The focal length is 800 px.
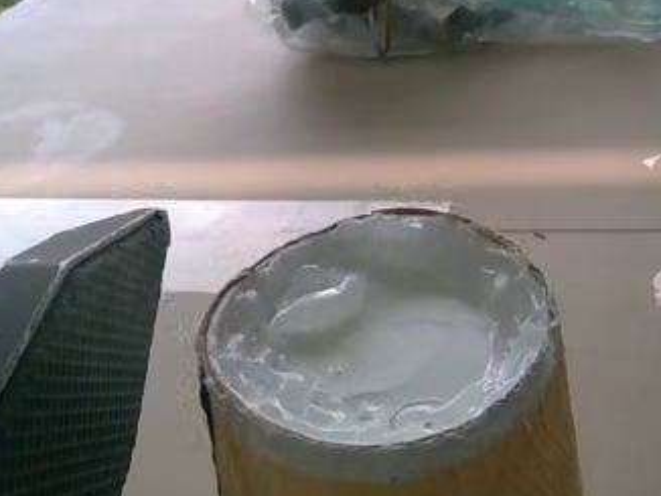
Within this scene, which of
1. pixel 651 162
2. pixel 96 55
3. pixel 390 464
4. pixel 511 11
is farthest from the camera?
pixel 96 55

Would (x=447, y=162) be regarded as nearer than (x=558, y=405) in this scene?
No

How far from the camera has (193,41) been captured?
1.642 ft

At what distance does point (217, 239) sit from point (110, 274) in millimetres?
219

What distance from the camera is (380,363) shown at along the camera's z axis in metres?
0.099

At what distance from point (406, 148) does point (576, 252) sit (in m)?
0.105

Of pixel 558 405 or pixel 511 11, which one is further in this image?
pixel 511 11

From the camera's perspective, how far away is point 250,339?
0.106 meters

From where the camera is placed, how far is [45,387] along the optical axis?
0.069m

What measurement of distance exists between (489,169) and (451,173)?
0.62 inches

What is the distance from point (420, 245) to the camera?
111 mm

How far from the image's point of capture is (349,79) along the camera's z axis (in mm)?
419

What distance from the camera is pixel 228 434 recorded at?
104 millimetres

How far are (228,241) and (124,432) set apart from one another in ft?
0.720

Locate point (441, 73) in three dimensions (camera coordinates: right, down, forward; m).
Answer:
(0.058, -0.091, 0.410)

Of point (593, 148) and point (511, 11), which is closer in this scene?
point (593, 148)

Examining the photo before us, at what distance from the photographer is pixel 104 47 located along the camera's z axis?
51.8 cm

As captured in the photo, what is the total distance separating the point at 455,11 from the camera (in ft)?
1.303

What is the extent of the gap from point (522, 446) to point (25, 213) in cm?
29.1

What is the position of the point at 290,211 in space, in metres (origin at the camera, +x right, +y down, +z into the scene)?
(-0.015, -0.015, 0.314)

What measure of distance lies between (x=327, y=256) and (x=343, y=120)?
269 millimetres

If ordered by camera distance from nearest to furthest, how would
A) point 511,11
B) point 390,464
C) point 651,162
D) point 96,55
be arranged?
point 390,464 → point 651,162 → point 511,11 → point 96,55

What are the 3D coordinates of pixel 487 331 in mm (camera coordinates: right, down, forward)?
(20, 10, 102)
